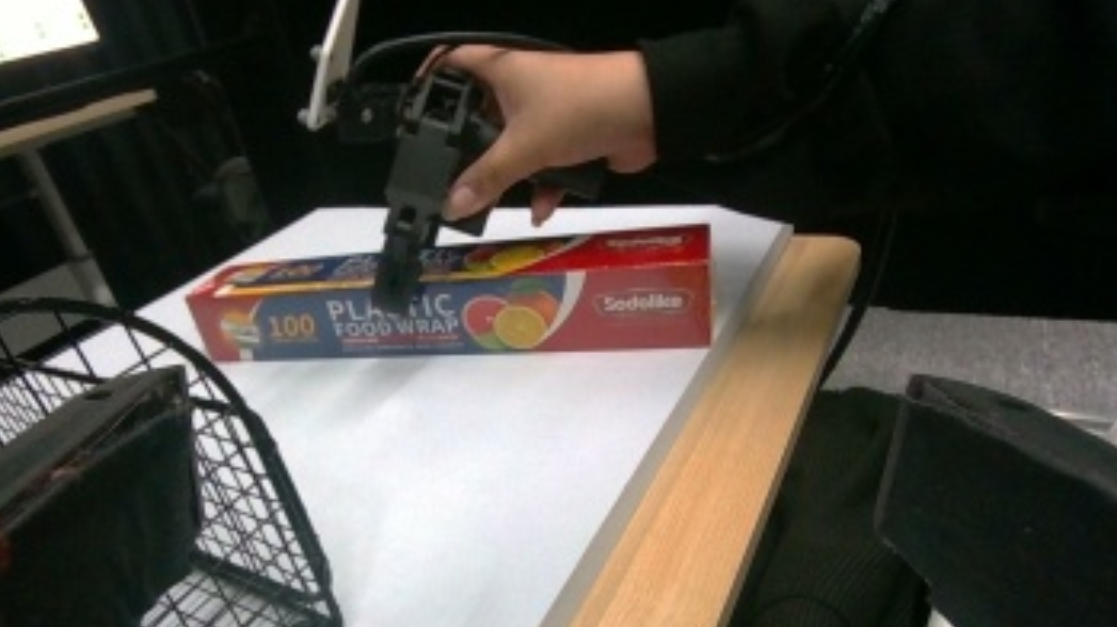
(1) Would the box at (603, 289) make it through a 0.03 m-wide passage?
A. No
B. Yes
Solution: A
(2) Report the depth value at the box at (603, 289).
A. 0.824 m
B. 0.381 m
Solution: B
